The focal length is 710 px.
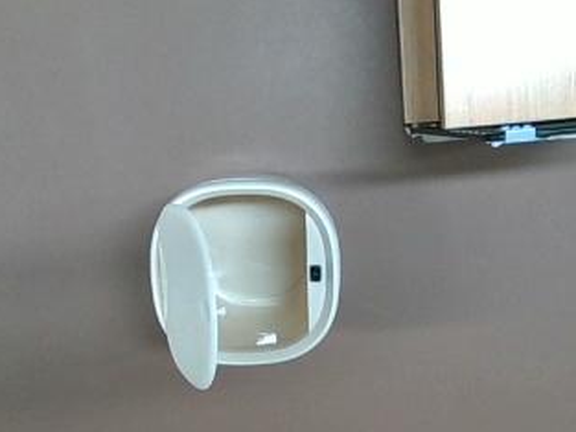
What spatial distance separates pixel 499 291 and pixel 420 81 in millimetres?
201

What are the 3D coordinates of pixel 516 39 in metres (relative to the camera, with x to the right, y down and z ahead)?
(0.142, -0.109, 0.452)

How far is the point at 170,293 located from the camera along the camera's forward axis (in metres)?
0.492

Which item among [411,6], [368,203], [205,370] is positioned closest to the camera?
[205,370]

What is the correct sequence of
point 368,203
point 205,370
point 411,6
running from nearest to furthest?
point 205,370 → point 411,6 → point 368,203

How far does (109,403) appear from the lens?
2.124ft

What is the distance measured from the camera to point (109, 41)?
60.8cm

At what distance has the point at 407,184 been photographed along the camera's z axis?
2.048 feet

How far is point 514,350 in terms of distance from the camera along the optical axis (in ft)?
2.114

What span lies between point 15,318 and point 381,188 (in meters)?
0.349

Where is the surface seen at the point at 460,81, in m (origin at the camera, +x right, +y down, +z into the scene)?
(0.109, -0.083, 0.455)

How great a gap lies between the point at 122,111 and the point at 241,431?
0.309 metres

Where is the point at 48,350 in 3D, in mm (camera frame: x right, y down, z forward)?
(-219, 123, 640)

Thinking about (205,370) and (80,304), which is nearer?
(205,370)

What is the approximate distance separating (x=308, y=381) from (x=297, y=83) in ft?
0.874

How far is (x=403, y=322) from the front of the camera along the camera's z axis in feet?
2.099

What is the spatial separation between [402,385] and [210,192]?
0.928 ft

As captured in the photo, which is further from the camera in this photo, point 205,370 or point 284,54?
point 284,54

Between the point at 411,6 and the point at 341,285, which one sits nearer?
the point at 411,6

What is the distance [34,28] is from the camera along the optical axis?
60.6cm

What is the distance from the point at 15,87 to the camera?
612 mm

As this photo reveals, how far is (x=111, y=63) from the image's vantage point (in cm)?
61.0

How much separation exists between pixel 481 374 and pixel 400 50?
300 millimetres
